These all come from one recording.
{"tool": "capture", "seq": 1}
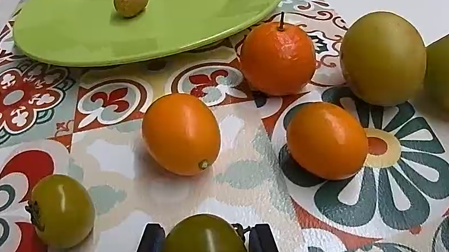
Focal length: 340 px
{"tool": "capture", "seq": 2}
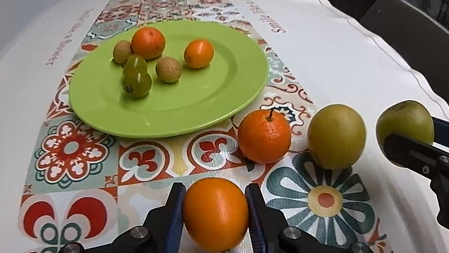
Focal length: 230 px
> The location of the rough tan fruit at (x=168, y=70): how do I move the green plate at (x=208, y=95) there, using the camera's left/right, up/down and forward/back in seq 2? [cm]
Left 3.9 cm, up 2.7 cm, forward 0.2 cm
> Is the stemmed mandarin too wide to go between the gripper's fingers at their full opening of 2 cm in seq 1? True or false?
True
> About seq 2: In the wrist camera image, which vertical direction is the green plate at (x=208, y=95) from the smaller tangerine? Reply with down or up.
Down
